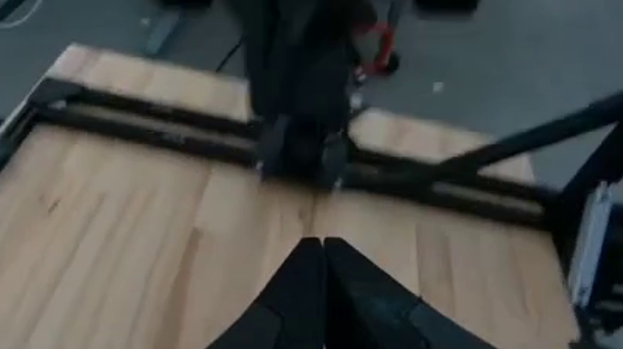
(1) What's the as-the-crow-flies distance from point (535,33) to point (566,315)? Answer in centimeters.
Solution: 273.7 cm.
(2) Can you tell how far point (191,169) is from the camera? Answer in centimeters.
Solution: 66.0 cm.
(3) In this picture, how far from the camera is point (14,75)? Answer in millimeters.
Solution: 1956 mm.
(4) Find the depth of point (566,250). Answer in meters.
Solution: 0.684 m.
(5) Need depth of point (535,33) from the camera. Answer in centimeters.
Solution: 297.9 cm.
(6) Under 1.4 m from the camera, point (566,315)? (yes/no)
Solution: Yes.
